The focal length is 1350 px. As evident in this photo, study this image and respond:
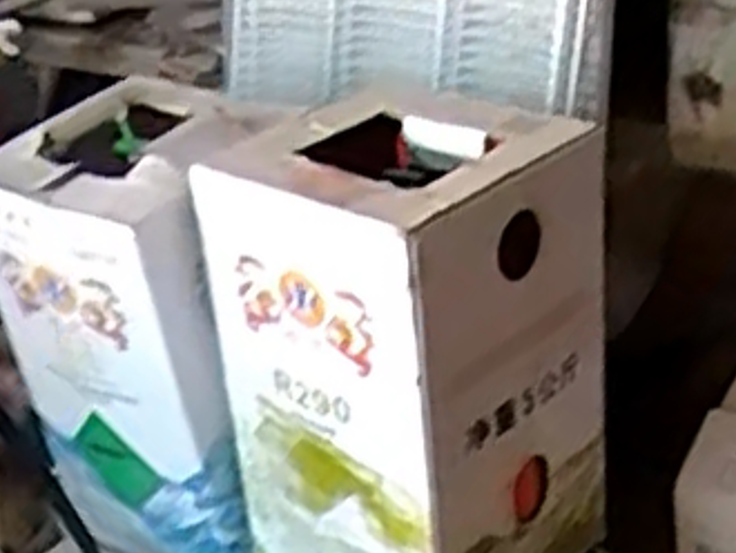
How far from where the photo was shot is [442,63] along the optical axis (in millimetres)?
1454

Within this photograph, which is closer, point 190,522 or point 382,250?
point 382,250

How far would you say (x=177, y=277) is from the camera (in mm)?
1159

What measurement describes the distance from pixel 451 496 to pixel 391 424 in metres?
0.086

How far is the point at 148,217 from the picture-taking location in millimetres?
1141

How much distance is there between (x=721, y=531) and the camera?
141.7 cm

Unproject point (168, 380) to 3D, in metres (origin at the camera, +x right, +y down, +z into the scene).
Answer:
(-0.176, 0.092, 1.193)

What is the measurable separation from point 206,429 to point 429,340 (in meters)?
0.299

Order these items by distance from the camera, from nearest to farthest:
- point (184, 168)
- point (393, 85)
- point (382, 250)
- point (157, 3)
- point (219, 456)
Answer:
1. point (382, 250)
2. point (184, 168)
3. point (219, 456)
4. point (393, 85)
5. point (157, 3)

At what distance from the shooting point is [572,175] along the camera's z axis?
113.0 centimetres

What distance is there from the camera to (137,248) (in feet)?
3.740

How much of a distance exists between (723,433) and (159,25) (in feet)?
3.504

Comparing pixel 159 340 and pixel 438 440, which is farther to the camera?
pixel 159 340

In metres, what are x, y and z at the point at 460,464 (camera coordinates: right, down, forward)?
(0.075, 0.153, 1.081)

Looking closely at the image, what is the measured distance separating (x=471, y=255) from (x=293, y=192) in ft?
0.481

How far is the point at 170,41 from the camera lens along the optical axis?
2.021m

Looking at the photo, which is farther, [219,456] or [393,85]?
[393,85]

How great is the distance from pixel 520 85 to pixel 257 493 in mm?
519

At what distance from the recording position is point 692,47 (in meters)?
1.590

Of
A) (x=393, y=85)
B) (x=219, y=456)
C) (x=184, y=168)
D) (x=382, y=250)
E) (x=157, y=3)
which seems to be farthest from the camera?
(x=157, y=3)

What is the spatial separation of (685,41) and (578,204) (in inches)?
21.24

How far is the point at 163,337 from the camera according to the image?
117.4cm

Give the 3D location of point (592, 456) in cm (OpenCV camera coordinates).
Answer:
(20.8, 16.7, 123.9)
